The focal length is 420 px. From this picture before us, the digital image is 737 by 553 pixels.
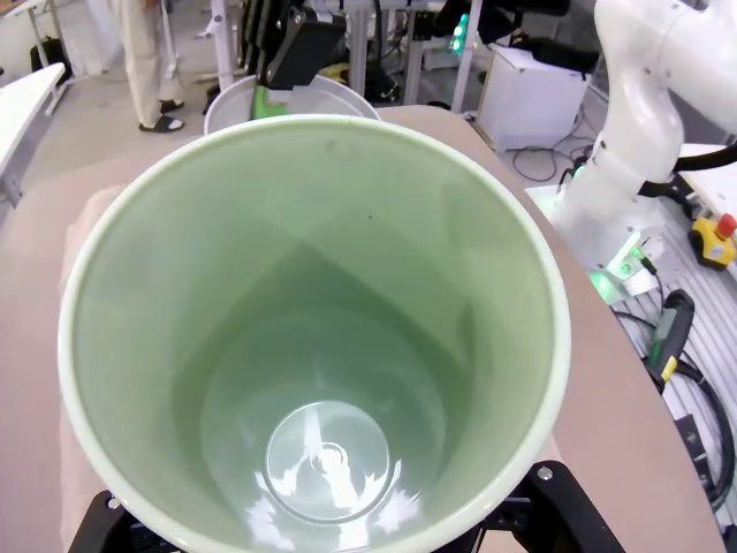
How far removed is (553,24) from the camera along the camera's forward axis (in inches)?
109.45

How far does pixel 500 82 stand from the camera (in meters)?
1.776

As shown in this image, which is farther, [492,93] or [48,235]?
[492,93]

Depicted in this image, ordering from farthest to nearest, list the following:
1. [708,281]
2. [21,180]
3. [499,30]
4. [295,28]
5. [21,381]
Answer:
[499,30], [21,180], [708,281], [21,381], [295,28]

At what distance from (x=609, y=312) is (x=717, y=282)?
1.594 ft

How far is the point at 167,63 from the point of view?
2349 mm

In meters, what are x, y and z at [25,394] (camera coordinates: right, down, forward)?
(-0.276, 0.090, 0.259)

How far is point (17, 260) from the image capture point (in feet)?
1.114

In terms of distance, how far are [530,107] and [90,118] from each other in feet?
8.519

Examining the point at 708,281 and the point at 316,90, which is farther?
the point at 708,281

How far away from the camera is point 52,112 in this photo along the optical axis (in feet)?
7.332

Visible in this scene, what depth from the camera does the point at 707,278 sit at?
22.41 inches

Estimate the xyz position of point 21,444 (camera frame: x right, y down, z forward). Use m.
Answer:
(-0.266, 0.124, 0.234)

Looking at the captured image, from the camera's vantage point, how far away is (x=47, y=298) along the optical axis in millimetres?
315

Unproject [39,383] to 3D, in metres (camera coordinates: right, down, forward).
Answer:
(-0.264, 0.080, 0.267)

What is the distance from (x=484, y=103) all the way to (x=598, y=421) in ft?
6.696

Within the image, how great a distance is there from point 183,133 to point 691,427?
2.338 meters

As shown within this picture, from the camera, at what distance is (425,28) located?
63.23 inches

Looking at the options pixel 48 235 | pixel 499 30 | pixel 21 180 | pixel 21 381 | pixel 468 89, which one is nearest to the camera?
pixel 21 381

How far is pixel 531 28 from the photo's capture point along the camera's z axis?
2.829m

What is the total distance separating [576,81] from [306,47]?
2.059 meters

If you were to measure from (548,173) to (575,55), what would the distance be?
2.058 ft

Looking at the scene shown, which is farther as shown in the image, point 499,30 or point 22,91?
point 499,30
